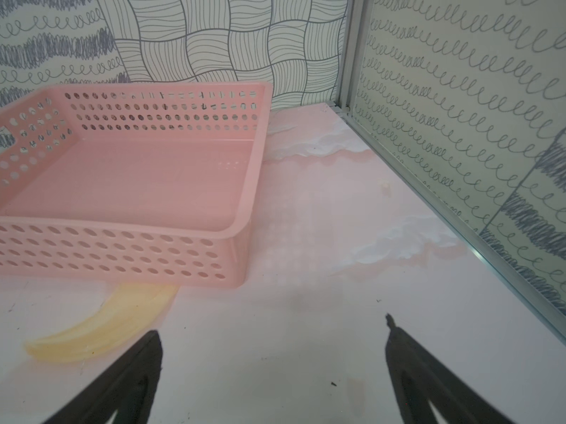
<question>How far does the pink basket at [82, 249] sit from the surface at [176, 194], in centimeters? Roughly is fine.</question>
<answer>Around 13cm.</answer>
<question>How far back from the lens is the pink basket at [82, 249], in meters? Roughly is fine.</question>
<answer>Around 0.19m.</answer>
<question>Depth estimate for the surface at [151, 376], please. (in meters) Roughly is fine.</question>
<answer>Around 0.09m.</answer>
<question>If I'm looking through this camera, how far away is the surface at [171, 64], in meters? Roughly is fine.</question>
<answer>Around 0.39m.</answer>
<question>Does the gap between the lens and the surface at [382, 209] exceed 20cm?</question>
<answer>Yes.</answer>
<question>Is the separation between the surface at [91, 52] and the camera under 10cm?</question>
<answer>No.</answer>
